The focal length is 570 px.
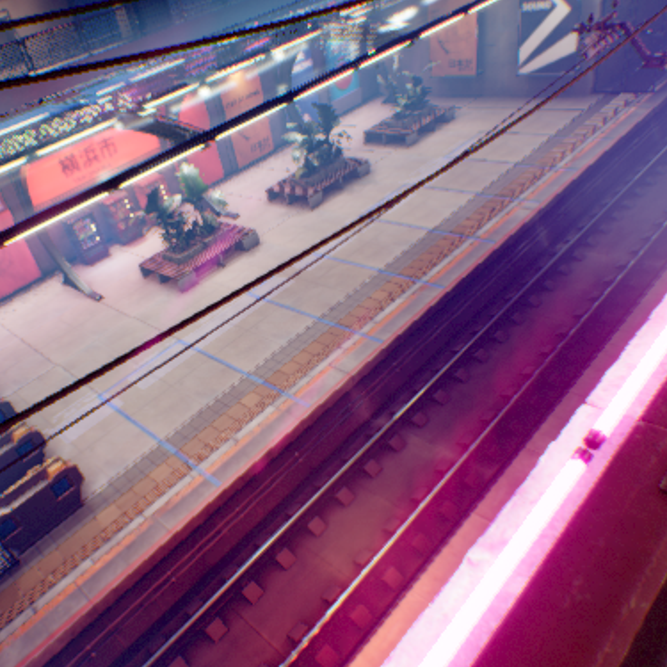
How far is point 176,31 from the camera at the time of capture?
24401mm

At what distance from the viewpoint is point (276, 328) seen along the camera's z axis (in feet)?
56.3

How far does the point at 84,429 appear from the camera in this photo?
1457 centimetres

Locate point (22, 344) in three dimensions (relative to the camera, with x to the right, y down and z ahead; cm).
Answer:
(-1103, 38, 1877)

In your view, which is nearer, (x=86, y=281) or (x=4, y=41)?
(x=86, y=281)

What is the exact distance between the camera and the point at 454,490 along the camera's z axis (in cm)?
1311

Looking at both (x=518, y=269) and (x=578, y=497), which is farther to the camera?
(x=518, y=269)

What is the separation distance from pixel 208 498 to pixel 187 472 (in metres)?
1.05

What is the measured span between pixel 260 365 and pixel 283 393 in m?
1.52

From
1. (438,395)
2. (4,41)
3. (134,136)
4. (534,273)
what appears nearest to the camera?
(438,395)

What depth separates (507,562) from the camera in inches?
113

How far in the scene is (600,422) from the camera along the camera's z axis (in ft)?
11.6

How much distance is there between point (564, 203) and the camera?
22096 millimetres

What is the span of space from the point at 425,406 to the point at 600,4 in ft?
71.3

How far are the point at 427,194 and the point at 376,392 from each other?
10.5 metres

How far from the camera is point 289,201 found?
24503mm

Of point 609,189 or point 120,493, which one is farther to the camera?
point 609,189

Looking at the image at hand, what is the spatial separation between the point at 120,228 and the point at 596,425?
23.4 m

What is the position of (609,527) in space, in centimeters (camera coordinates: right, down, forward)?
(121, 88, 272)

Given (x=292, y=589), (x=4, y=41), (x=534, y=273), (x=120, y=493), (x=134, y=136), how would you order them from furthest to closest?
(x=4, y=41)
(x=134, y=136)
(x=534, y=273)
(x=120, y=493)
(x=292, y=589)

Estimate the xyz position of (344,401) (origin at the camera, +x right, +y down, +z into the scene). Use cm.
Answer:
(19, 178, 1498)

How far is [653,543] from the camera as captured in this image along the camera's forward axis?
264 centimetres

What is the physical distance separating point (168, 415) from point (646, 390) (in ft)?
40.2
